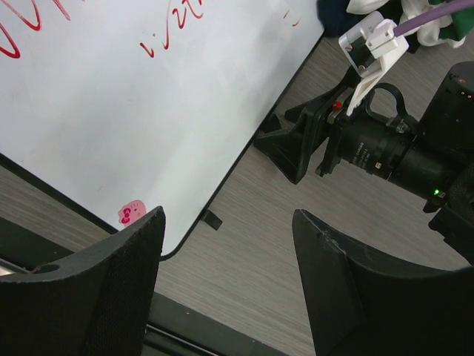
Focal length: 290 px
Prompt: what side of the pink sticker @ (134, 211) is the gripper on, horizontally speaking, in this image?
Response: right

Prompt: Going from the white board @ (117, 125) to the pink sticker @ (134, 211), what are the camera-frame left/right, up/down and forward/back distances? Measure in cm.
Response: 0.2 to the right, then 6.5 down, then 3.0 forward

